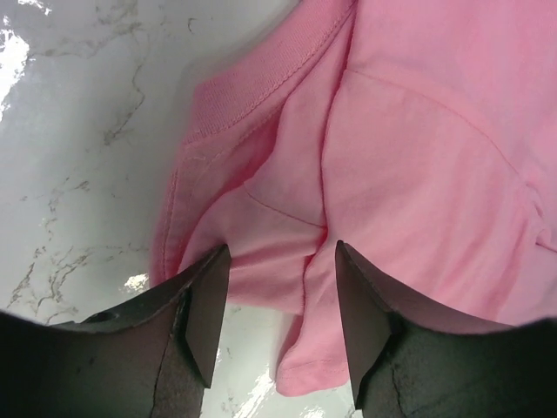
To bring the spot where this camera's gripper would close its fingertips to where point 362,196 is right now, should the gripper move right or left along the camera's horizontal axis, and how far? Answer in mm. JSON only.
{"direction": "right", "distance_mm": 41}

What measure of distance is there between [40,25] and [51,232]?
0.215ft

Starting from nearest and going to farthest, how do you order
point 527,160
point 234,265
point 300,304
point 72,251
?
1. point 72,251
2. point 234,265
3. point 300,304
4. point 527,160

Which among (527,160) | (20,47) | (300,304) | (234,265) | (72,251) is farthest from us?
(527,160)

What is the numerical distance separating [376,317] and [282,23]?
0.11m

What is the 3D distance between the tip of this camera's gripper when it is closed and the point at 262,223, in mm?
15

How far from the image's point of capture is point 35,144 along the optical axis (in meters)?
0.11

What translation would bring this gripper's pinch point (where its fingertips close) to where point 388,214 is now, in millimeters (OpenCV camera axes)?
(57, -16, 29)

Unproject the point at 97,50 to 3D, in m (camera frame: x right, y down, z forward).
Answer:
(-0.058, -0.049, 0.104)

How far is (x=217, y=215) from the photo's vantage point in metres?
0.14

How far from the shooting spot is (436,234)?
0.682 feet

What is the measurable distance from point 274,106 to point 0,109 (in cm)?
8.8

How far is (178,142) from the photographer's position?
0.413ft

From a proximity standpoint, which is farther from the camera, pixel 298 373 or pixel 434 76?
pixel 298 373

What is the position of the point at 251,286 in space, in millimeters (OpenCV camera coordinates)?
(-16, 37, 167)

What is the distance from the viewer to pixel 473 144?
194 mm

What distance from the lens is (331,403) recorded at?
0.800 feet

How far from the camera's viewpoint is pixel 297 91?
13.6 centimetres

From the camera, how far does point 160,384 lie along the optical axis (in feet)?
0.23

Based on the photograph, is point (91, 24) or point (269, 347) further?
point (269, 347)

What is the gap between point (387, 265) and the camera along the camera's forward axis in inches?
7.74

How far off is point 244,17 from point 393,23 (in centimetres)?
6.4

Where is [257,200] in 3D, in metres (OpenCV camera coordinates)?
(-0.011, -0.004, 0.148)

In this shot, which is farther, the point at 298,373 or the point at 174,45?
the point at 298,373

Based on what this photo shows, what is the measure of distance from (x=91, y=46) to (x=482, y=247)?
0.809 ft

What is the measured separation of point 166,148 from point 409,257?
151 mm

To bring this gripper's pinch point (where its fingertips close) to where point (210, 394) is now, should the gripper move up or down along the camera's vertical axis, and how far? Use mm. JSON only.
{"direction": "down", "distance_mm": 82}
